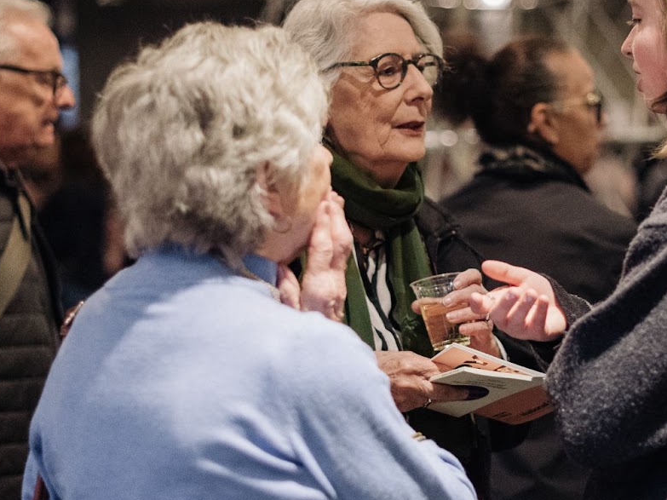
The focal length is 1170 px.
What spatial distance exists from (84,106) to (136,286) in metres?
12.6

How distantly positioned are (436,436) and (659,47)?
0.74 metres

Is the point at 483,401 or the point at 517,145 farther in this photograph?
the point at 517,145

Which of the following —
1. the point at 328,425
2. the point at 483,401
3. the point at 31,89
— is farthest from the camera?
the point at 31,89

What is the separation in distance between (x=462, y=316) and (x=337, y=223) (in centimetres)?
34

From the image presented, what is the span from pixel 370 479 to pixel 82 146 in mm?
4701

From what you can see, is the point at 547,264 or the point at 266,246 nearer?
the point at 266,246

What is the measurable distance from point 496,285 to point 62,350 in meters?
1.27

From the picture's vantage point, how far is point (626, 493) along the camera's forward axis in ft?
5.05

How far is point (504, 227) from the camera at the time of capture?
2.67m

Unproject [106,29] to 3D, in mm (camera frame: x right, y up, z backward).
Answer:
(-2462, 2418, -13182)

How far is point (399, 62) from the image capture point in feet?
6.73

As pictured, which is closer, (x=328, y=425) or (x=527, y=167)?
(x=328, y=425)

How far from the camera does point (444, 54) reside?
94.1 inches

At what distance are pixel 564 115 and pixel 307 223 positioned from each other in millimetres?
1589

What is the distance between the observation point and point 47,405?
1436 millimetres

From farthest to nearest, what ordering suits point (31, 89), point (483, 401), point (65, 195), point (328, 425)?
1. point (65, 195)
2. point (31, 89)
3. point (483, 401)
4. point (328, 425)

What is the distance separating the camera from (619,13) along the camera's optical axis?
37.7 feet

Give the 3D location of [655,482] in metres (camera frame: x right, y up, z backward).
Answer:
(0.42, -0.31, -1.50)

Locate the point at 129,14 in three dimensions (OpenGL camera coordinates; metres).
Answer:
(-2.24, 2.60, -13.26)

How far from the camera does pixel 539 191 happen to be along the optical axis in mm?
2734

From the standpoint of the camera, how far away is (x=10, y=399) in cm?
232

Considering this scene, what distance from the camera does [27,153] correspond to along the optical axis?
2.56 meters
